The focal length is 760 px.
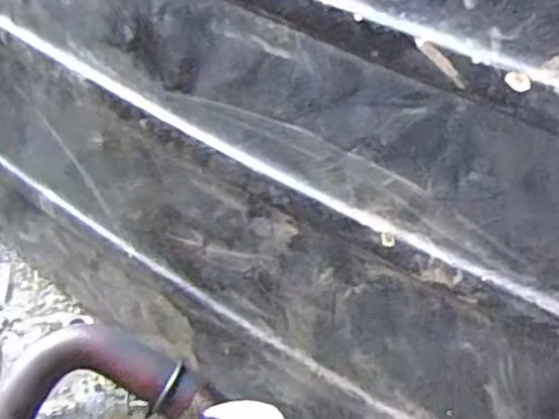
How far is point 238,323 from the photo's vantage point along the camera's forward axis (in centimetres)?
24.1

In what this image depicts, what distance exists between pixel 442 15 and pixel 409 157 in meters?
0.034

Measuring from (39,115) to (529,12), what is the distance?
0.561 feet

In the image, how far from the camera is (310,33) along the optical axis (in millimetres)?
171

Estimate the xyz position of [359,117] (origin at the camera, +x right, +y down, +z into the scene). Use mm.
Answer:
(19, -21, 175)

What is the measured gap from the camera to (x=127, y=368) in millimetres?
260

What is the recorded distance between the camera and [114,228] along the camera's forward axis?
258 mm

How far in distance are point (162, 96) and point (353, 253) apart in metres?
0.069

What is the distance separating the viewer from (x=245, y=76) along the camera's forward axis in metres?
0.189

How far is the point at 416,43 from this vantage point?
15.6 centimetres

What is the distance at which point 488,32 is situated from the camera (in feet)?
0.487

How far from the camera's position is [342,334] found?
8.49 inches

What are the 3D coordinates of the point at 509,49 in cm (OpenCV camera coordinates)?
(4.5, -3.2, 14.7)

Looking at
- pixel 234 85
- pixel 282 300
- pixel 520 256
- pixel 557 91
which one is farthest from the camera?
pixel 282 300

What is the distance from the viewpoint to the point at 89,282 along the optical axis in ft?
0.951

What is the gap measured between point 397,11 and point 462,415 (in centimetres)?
11.2

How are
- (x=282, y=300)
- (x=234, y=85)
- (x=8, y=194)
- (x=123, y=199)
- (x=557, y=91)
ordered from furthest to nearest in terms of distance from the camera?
(x=8, y=194)
(x=123, y=199)
(x=282, y=300)
(x=234, y=85)
(x=557, y=91)

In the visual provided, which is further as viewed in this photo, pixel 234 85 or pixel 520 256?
pixel 234 85

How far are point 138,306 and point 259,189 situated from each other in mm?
94

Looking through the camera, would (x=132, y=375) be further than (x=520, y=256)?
Yes

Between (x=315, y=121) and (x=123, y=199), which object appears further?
(x=123, y=199)

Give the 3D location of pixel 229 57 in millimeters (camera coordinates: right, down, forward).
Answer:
(-12, -38, 190)

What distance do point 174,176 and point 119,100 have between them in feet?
0.088
